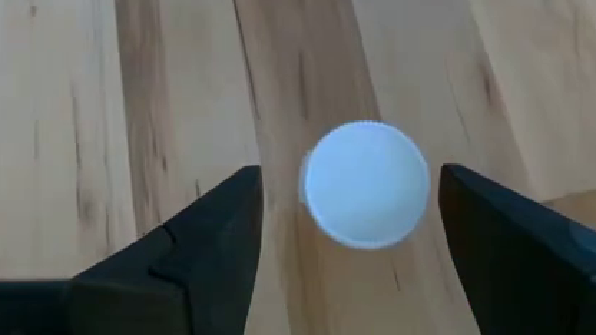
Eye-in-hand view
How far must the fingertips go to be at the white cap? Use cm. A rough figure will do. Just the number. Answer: 1
